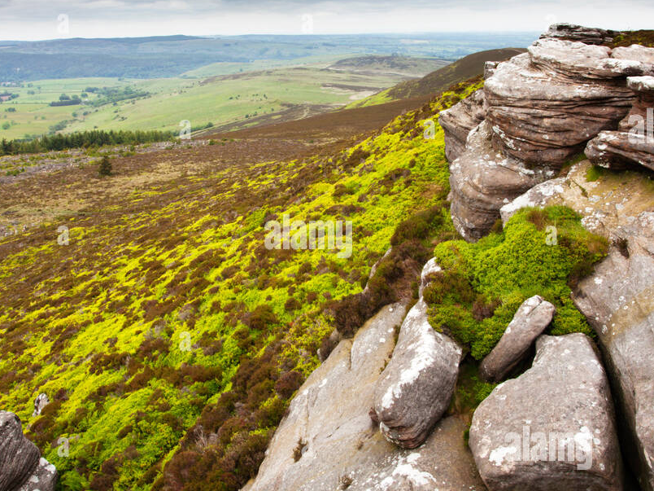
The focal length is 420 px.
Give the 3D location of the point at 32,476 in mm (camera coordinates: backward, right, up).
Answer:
(-14752, -11151, -8737)

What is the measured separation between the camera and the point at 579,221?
12903 millimetres

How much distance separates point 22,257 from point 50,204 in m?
25.5

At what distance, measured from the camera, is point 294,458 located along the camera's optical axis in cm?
1212

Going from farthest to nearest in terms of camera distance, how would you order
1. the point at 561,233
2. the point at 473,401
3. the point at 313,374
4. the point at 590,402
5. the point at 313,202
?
1. the point at 313,202
2. the point at 313,374
3. the point at 561,233
4. the point at 473,401
5. the point at 590,402

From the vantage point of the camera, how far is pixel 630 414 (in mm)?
8561

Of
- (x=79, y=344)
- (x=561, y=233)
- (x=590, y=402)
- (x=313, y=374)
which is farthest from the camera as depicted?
(x=79, y=344)

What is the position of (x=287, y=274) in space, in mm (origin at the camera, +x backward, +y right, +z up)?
(-23312, -2253, -1701)

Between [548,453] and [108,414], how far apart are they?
17.8 meters

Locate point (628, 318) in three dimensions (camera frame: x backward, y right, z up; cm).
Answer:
(-992, 693, -173)

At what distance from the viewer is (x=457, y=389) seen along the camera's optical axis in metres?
10.8

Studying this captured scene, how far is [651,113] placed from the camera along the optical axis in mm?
13118

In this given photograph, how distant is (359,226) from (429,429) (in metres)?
15.8

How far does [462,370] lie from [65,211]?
7480 cm

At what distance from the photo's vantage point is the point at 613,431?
27.2ft

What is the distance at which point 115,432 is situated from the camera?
1694 cm

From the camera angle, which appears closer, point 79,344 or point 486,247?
point 486,247

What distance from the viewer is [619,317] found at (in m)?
10.1

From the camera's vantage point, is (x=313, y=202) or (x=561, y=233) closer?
(x=561, y=233)

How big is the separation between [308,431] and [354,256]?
11108 millimetres

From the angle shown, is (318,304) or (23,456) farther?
(318,304)

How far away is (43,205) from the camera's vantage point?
7230 centimetres

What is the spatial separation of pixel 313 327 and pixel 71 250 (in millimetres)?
44776
